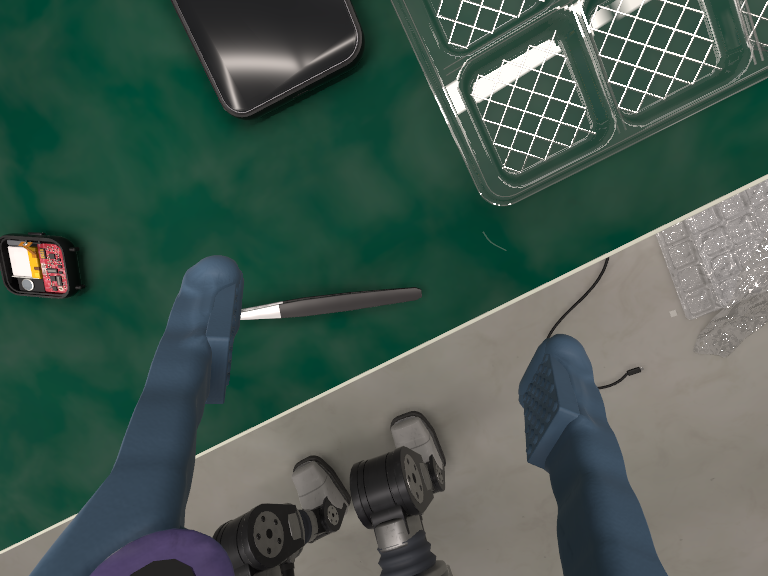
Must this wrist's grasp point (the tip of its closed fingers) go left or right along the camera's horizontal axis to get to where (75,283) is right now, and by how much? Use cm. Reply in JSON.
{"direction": "left", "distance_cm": 18.2}

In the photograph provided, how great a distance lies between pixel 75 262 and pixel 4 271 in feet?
0.140

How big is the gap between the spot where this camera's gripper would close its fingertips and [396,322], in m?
0.082

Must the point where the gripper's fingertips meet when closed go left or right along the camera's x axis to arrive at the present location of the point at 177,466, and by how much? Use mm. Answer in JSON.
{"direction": "left", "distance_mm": 37}

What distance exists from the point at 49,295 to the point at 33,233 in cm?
3.6

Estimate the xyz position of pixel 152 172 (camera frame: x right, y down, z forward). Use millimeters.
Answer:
(-126, -63, 210)

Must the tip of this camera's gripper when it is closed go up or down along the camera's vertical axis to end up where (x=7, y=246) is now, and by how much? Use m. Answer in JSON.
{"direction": "up", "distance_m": 0.039}

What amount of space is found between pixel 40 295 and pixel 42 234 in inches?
1.41

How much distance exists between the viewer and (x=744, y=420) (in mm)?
979

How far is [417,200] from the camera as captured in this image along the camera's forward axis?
0.199m

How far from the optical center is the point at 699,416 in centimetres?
98.9

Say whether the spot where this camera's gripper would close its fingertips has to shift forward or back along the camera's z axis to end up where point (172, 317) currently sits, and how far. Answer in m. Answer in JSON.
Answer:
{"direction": "back", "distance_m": 0.039}

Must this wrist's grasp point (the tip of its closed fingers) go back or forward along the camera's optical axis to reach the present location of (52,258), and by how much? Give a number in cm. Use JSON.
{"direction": "forward", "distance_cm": 8.5}

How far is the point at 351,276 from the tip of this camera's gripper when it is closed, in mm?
83

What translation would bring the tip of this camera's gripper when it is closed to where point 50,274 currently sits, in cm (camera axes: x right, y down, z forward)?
(-19.6, -2.3, 8.9)

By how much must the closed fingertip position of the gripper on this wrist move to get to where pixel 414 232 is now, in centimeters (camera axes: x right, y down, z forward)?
(1.4, -4.4, 6.8)

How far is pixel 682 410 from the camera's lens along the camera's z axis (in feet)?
3.246

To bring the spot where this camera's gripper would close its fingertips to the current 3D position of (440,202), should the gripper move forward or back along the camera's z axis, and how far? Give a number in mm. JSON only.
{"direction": "forward", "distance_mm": 63}

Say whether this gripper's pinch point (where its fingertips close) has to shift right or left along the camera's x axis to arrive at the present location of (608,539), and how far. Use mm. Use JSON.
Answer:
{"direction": "right", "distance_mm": 40}

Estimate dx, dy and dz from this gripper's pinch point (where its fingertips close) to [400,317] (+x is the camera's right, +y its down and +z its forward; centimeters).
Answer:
(0.7, 0.2, 8.1)
